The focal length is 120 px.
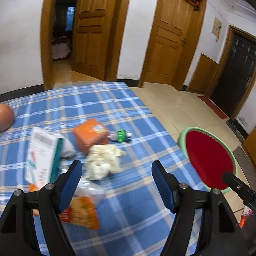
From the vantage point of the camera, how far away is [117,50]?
4.186 ft

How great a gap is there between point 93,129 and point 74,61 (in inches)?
87.61

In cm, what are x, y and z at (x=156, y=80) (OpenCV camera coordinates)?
(54.4, -87.0, 208.2)

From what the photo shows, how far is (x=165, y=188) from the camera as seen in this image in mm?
80

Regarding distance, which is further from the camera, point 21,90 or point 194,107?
point 194,107

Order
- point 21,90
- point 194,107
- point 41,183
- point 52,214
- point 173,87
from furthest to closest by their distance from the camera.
point 173,87
point 194,107
point 21,90
point 41,183
point 52,214

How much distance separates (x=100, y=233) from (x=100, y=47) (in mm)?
1886

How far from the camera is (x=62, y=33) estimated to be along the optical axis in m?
2.385

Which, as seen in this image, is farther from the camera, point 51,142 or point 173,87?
point 173,87

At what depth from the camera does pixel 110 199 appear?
16.0 cm

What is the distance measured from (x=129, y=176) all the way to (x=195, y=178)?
5.70 inches

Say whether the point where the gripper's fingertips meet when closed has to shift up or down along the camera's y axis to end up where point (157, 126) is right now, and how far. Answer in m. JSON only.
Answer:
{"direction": "up", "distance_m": 0.041}

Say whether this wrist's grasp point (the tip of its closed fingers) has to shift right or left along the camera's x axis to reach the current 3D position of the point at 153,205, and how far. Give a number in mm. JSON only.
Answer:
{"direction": "right", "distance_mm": 54}

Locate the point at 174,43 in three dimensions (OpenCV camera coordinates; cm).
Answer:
(82.9, -144.4, 161.3)

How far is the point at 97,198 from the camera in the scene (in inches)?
5.29

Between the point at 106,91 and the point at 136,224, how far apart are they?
367 millimetres

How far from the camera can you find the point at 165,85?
2161 millimetres

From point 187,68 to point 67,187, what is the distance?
93.59 inches

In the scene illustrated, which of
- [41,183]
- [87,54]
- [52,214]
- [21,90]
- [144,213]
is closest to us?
[52,214]

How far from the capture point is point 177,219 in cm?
4.6

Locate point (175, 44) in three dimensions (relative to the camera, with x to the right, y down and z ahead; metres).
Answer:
(0.851, -1.441, 1.627)

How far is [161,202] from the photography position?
16.8 centimetres

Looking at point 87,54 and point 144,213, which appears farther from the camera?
point 87,54

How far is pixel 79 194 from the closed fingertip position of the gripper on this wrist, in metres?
0.073

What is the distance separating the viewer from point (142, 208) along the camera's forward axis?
0.157 metres

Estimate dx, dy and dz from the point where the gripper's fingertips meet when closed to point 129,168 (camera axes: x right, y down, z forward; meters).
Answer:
(0.014, 0.034, 0.075)

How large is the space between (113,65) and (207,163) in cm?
147.4
